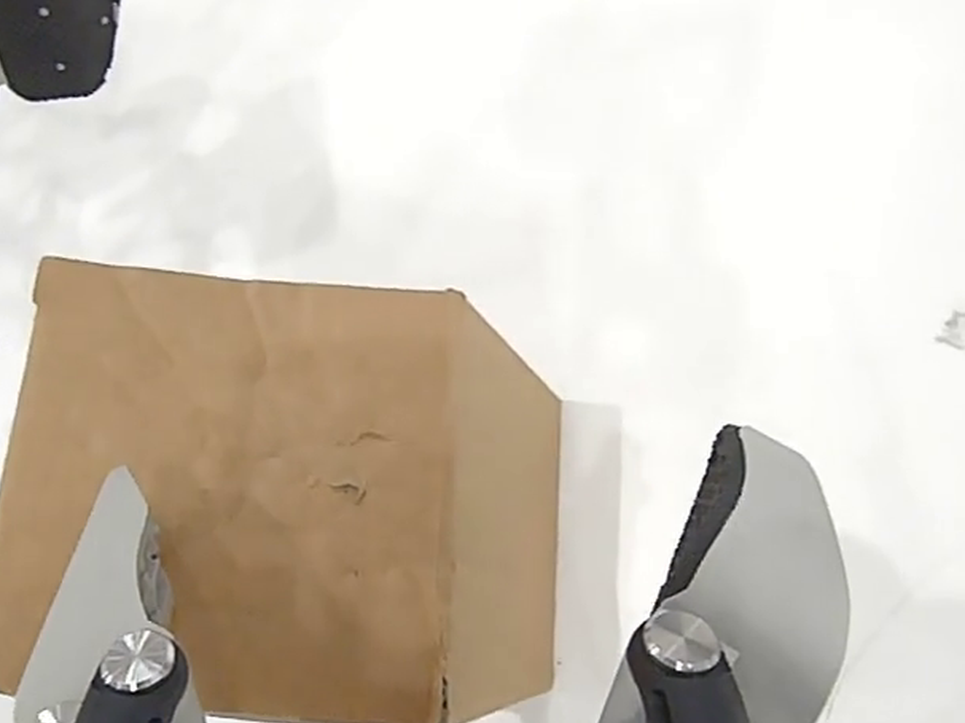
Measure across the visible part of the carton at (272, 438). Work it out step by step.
Real span ≈ 7.6 cm
Edge pixels: (247, 718), (287, 282)
Span in pixels = √((287 - 247)² + (718 - 282)²) = 438 px
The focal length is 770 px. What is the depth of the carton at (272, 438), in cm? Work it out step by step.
Depth = focal length × real span / span in pixels = 770 × 7.6 / 438 = 13.4 cm
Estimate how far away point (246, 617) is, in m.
0.129
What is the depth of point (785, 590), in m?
0.080
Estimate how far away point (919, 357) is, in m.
0.181
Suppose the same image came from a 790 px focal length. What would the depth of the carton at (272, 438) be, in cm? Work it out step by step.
Depth = focal length × real span / span in pixels = 790 × 7.6 / 438 = 13.7 cm
